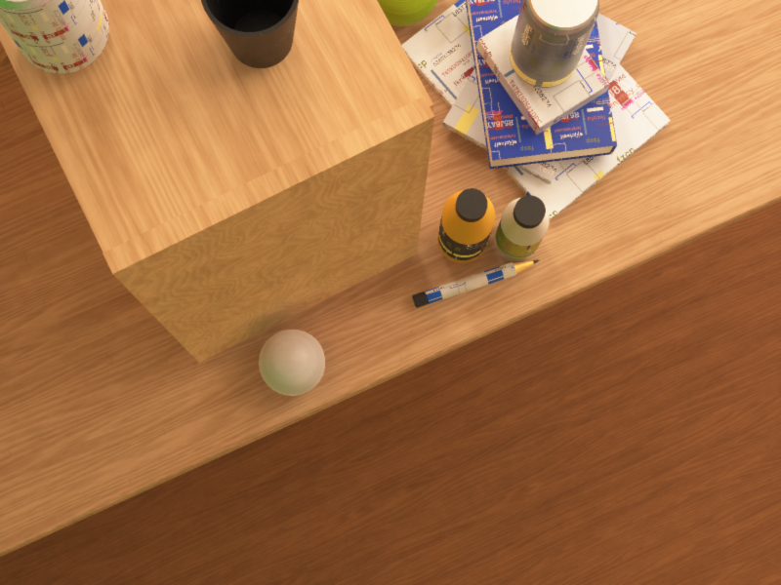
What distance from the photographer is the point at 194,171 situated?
3.056 ft

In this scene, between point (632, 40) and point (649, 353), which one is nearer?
point (632, 40)

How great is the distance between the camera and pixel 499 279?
1369 mm

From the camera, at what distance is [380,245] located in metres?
1.255

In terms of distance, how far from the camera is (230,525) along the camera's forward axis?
206.1 cm

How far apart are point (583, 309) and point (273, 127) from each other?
49.78 inches

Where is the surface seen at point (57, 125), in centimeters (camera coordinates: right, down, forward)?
(-23.7, -11.9, 93.7)

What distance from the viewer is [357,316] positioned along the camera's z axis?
4.498 feet

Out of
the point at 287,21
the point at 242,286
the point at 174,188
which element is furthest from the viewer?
the point at 242,286

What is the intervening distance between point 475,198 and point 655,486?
38.66 inches

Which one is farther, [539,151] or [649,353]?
[649,353]

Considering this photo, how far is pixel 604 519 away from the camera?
6.784 feet

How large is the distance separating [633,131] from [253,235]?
1.813 ft

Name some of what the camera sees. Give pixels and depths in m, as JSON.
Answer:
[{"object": "cup", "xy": [254, 19], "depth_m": 0.949}, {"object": "marker", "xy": [470, 283], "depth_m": 1.364}]

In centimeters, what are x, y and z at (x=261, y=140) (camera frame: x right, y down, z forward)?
(-9.2, -10.8, 93.6)

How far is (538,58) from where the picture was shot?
1.260 m

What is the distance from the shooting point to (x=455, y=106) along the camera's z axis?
1.390 m

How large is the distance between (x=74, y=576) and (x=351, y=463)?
46.2 cm
